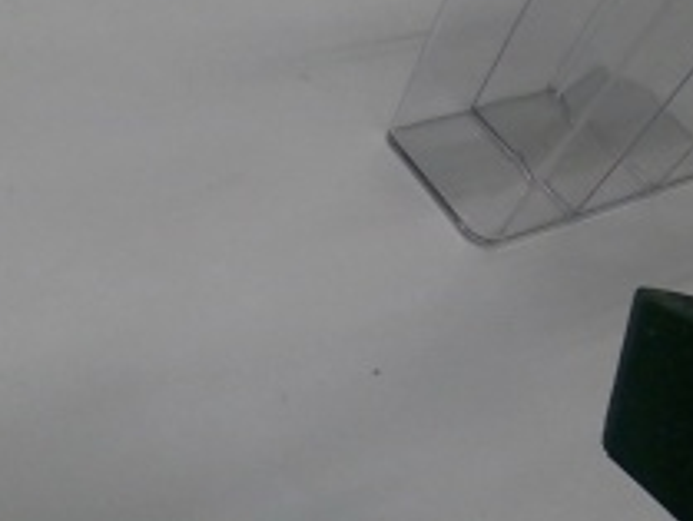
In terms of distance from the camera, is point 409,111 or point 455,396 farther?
point 409,111

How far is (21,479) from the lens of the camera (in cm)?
15.8

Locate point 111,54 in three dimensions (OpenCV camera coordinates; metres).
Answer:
(-0.088, -0.077, 0.263)

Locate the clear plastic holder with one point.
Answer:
(591, 91)

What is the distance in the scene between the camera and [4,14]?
0.858 ft

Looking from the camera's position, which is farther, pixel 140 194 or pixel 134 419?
pixel 140 194

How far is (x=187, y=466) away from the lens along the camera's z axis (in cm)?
17.3

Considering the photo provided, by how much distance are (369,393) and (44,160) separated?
126mm

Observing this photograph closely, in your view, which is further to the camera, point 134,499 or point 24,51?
point 24,51

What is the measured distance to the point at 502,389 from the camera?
21.5cm

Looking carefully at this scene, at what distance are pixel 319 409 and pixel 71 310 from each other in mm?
74

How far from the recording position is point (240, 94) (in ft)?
0.877

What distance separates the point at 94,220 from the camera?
0.212 meters

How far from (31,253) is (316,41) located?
15.5 cm

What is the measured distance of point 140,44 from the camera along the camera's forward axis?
0.271 metres

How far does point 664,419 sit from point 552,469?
11.8cm

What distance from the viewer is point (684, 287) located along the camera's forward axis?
26.5cm

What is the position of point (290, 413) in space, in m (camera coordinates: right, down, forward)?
(-0.015, 0.041, 0.190)
